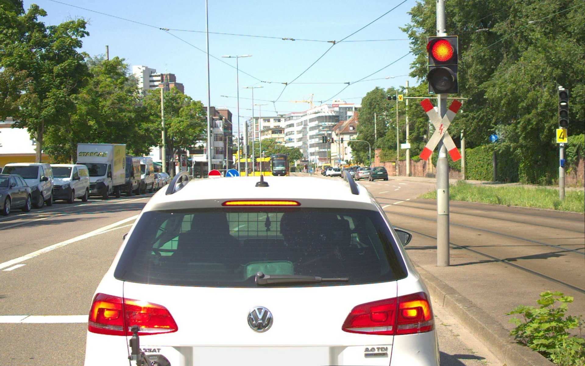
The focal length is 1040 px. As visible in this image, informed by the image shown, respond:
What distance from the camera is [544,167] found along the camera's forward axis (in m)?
58.2

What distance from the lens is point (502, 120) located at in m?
59.5

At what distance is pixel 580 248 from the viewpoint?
16.5 metres

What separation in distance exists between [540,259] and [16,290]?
7165 mm

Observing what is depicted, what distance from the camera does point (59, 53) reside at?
55749mm

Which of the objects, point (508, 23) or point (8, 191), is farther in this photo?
point (508, 23)

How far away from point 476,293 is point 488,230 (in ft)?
35.2

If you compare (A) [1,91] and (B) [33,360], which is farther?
(A) [1,91]

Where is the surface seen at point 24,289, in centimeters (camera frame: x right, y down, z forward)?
(-327, 135, 1281)

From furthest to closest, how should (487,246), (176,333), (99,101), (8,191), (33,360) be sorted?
(99,101)
(8,191)
(487,246)
(33,360)
(176,333)

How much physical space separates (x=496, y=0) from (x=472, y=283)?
48.8 metres

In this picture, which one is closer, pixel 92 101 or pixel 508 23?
pixel 508 23

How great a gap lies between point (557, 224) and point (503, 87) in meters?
34.7

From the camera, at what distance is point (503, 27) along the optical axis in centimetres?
5979

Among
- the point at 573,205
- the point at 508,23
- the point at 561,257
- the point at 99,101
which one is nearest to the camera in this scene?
the point at 561,257

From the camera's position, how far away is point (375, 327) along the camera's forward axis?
14.7ft

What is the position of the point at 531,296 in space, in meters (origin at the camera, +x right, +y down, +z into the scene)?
(2.45, 1.19, 10.62)

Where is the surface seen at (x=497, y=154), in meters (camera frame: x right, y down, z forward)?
(14.00, -1.65, 70.59)

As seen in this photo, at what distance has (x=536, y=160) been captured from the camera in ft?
193

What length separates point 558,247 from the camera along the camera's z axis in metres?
16.9

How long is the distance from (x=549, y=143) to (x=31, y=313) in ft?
152

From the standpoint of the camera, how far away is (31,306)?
11296 mm

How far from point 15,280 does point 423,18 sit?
47.4 m
